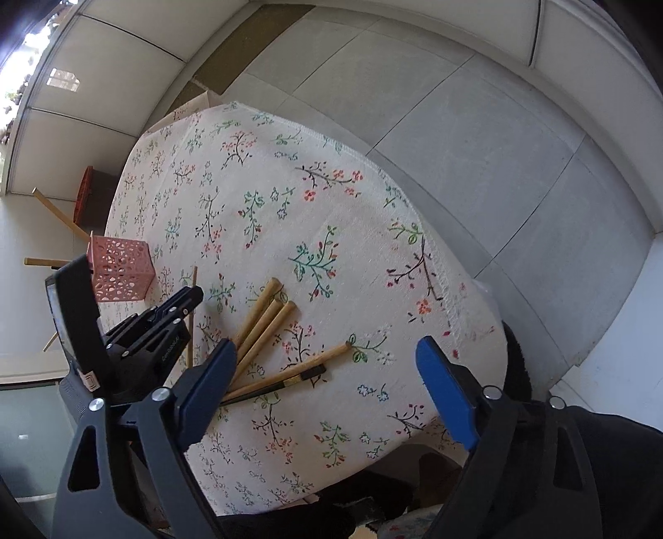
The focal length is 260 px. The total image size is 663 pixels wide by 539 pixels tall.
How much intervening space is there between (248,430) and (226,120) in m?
0.368

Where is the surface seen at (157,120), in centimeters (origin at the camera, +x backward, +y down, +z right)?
(-82.8, -71.4, -78.9)

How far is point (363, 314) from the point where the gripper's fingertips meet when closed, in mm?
56

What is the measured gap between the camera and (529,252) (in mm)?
325

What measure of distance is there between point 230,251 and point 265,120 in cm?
16.7

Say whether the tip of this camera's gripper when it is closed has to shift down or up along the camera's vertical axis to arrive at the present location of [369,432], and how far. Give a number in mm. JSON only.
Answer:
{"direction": "down", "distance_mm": 90}

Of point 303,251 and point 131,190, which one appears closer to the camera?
point 303,251

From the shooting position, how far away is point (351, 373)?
0.182 m

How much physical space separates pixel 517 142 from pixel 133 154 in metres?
0.743

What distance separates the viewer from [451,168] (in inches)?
15.07

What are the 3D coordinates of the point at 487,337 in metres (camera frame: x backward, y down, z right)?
(-0.134, 0.040, 0.101)

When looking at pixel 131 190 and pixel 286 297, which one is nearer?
pixel 286 297

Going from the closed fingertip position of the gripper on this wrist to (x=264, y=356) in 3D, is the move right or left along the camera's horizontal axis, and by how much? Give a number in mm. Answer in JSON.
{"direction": "left", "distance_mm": 58}

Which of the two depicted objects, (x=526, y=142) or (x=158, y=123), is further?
(x=158, y=123)

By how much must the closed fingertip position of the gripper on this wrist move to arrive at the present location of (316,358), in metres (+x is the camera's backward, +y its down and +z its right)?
(-0.062, 0.029, -0.009)

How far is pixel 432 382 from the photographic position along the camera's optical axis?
0.091 metres

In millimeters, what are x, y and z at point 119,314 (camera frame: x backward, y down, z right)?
(-391, 85, -428)

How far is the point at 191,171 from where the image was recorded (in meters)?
0.276

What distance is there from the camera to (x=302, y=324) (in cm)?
20.1

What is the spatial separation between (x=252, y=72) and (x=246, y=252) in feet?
2.457

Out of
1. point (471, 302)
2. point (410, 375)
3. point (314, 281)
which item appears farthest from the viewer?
point (314, 281)

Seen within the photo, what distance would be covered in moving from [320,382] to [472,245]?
33.2 centimetres

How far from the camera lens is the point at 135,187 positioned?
35.7 centimetres

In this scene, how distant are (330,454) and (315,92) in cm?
67.7

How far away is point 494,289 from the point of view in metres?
0.356

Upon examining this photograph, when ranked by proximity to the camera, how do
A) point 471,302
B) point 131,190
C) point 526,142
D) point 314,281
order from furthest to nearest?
point 131,190 > point 526,142 > point 314,281 > point 471,302

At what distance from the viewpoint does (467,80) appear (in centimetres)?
35.2
